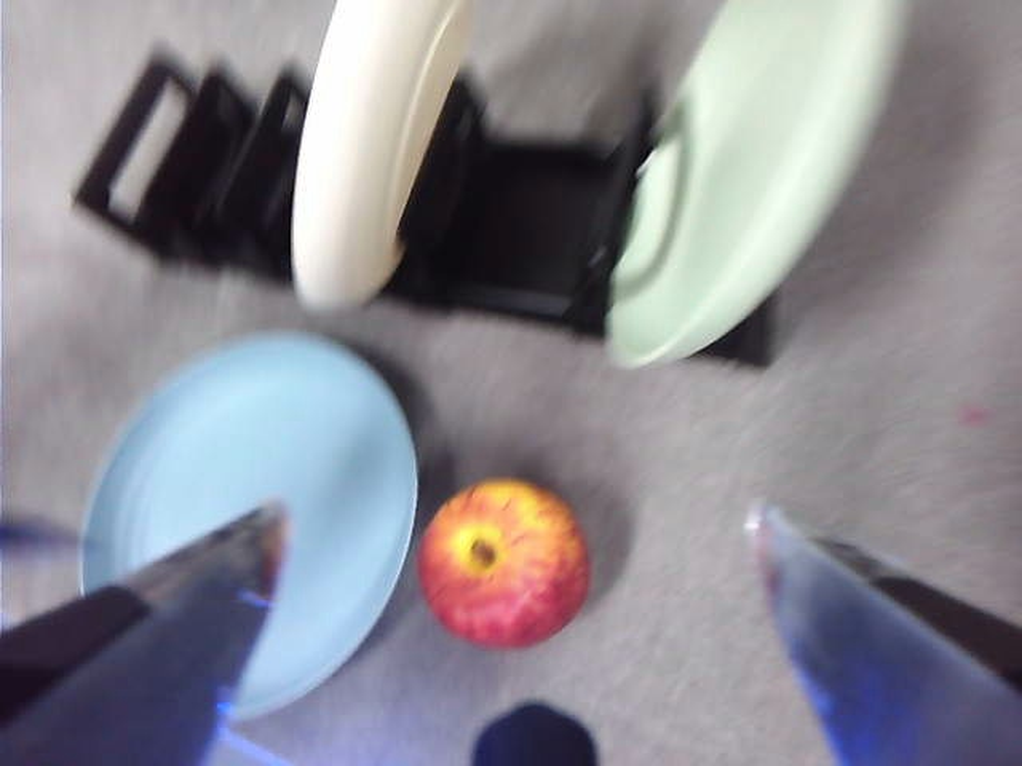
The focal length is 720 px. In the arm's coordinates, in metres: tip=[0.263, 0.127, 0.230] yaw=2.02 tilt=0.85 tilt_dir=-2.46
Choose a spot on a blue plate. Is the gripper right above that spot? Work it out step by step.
Blue plate: at (285, 418)
Where the gripper would land: (642, 642)
Error right in the picture ≈ -0.196 m
Error up in the picture ≈ 0.123 m
Picture right, in the arm's axes = (cos(yaw), sin(yaw)) = (cos(2.02), sin(2.02)) = (-0.434, 0.901)
Picture up, in the arm's axes = (-sin(yaw), cos(yaw)) = (-0.901, -0.434)
Move = error right × picture right + error up × picture up = -0.196 × (-0.434, 0.901) + 0.123 × (-0.901, -0.434) = (-0.026, -0.230) m
Target = tip + move = (0.263, 0.127) + (-0.026, -0.230) = (0.237, -0.103) m
Length of the move = √((-0.026)² + (-0.230)²) = 0.231 m
Lined up (within 0.02 m)? 0.231 ≥ 0.02, so no
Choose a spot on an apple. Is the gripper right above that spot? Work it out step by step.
Apple: at (502, 551)
Where the gripper would land: (642, 642)
Error right in the picture ≈ -0.048 m
Error up in the picture ≈ 0.029 m
Picture right, in the arm's axes = (cos(yaw), sin(yaw)) = (cos(2.02), sin(2.02)) = (-0.434, 0.901)
Picture up, in the arm's axes = (-sin(yaw), cos(yaw)) = (-0.901, -0.434)
Move = error right × picture right + error up × picture up = -0.048 × (-0.434, 0.901) + 0.029 × (-0.901, -0.434) = (-0.005, -0.056) m
Target = tip + move = (0.263, 0.127) + (-0.005, -0.056) = (0.258, 0.071) m
Length of the move = √((-0.005)² + (-0.056)²) = 0.056 m
Lined up (within 0.02 m)? 0.056 ≥ 0.02, so no
